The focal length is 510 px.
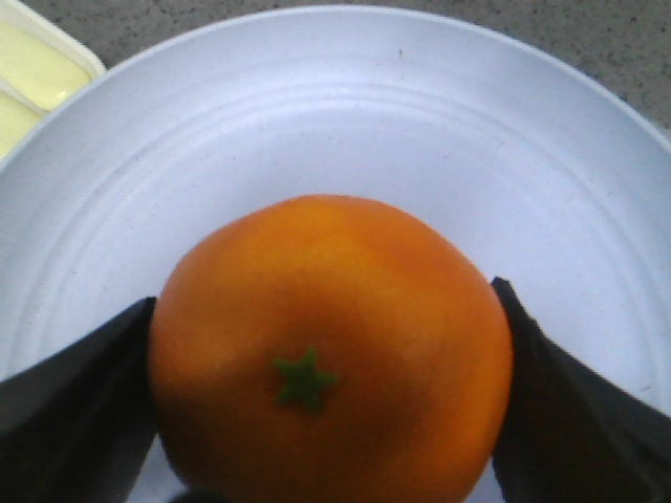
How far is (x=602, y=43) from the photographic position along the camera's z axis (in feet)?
0.697

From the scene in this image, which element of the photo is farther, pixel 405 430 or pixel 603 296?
pixel 603 296

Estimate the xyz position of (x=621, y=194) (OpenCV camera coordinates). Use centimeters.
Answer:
(8.9, -1.1, 16.2)

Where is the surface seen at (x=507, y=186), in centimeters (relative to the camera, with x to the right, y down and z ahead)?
(5.9, -1.5, 17.7)

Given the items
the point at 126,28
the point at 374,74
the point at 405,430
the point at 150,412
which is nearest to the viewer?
the point at 405,430

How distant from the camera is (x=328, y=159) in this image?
18.5 centimetres

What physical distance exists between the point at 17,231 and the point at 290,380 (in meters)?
0.112

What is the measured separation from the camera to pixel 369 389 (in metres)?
0.080

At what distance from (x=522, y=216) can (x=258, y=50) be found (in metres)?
0.106

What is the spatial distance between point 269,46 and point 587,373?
143 mm

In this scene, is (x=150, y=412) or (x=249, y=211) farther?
(x=249, y=211)

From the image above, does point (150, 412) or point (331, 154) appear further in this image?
point (331, 154)

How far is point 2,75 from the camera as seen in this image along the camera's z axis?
19.4 cm

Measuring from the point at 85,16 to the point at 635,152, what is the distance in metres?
0.216

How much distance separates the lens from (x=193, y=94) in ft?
0.577

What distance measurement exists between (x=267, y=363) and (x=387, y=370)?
0.019 metres

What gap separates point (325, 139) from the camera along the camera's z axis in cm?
18.8

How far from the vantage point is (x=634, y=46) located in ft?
0.694

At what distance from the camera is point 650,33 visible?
215 millimetres

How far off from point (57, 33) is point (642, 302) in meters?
0.222

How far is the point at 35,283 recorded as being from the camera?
15.1cm

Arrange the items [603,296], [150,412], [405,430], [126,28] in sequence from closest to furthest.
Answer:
[405,430] < [150,412] < [603,296] < [126,28]

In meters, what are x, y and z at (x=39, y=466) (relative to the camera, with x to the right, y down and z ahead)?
(-0.039, 0.031, 0.068)
